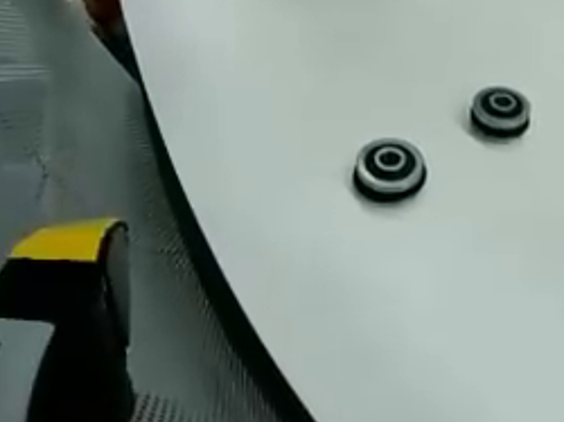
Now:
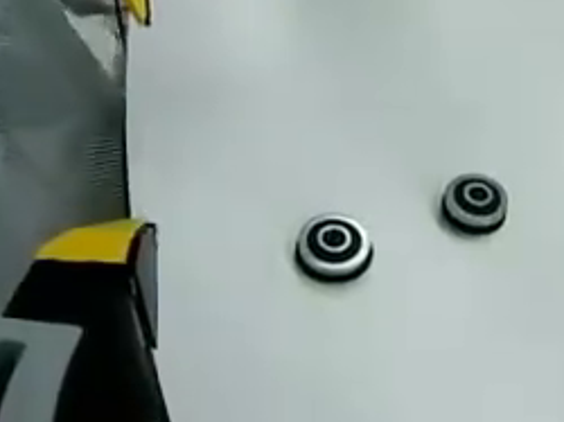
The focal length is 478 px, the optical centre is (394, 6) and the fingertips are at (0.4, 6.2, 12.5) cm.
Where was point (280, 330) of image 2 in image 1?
[358, 252]
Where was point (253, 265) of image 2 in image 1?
[317, 195]
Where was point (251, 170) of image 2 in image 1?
[287, 118]
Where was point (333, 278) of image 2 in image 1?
[394, 196]
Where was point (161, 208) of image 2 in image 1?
[209, 168]
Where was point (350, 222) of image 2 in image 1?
[401, 143]
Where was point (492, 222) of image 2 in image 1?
[519, 124]
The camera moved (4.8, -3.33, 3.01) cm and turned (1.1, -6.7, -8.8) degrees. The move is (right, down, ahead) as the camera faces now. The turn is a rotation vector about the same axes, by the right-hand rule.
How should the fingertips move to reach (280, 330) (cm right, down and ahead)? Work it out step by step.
In image 1: (358, 252)
Lens distortion: too large to triangulate
Estimated depth ≈ 20.6 cm
Right of the camera ≈ -6.1 cm
Down from the camera ≈ 17.2 cm
From the fingertips = (right, down, depth) - fingertips = (-6.1, 17.2, 20.6) - (0.4, 6.2, 12.5) = (-6.5, 11.0, 8.1) cm
Between the fingers? no
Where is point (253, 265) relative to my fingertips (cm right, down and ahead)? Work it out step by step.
In image 1: (317, 195)
Lens distortion: too large to triangulate
Estimated depth ≈ 24.0 cm
Right of the camera ≈ -8.2 cm
Down from the camera ≈ 15.0 cm
From the fingertips = (right, down, depth) - fingertips = (-8.2, 15.0, 24.0) - (0.4, 6.2, 12.5) = (-8.6, 8.8, 11.5) cm
Between the fingers? no
